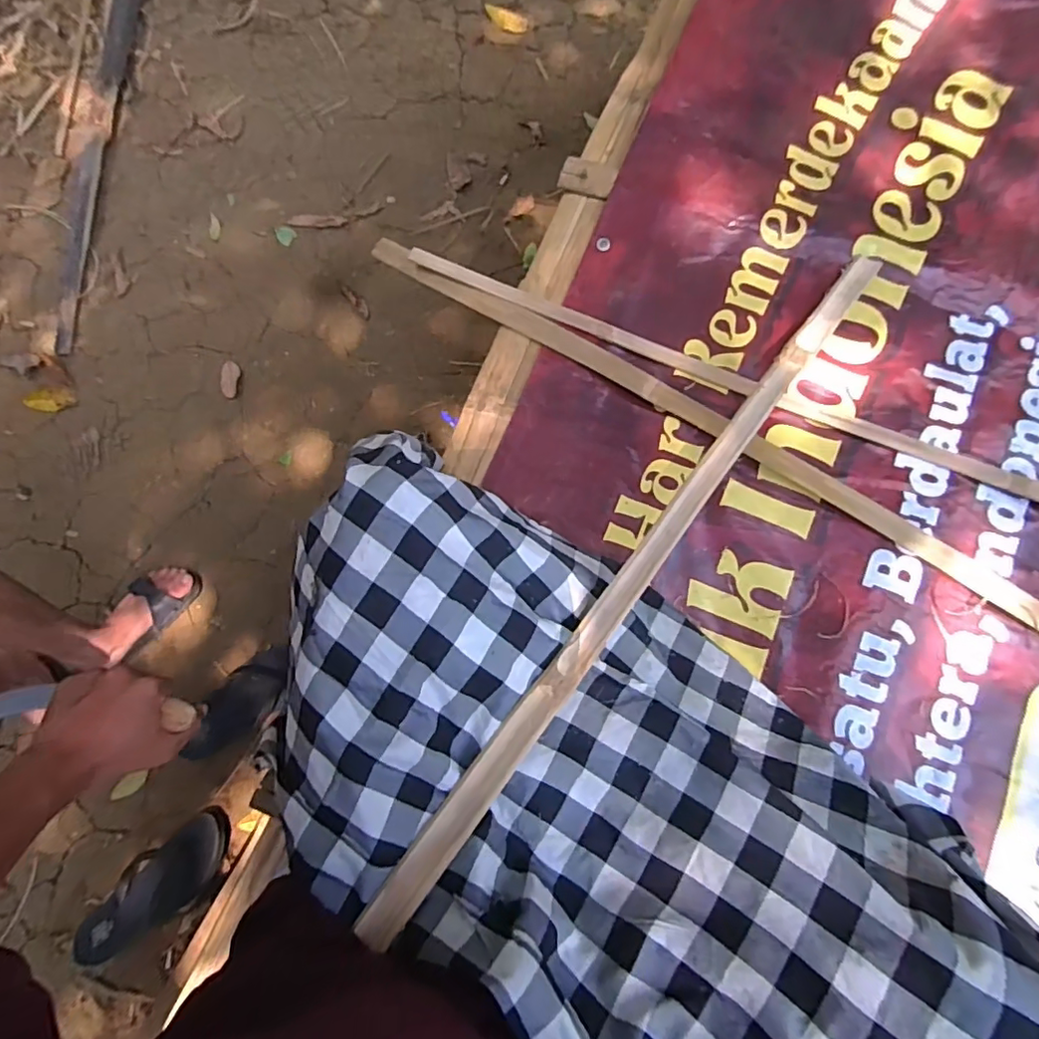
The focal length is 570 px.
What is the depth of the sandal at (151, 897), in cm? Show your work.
Endpoints: (72, 948), (230, 834)
Real size ≈ 34.3 cm
Size in pixels = √((230 − 72)² + (948 − 834)²) = 195 px
Depth = focal length × real size ÷ size in pixels = 570 × 34.3 ÷ 195 = 100.3 cm
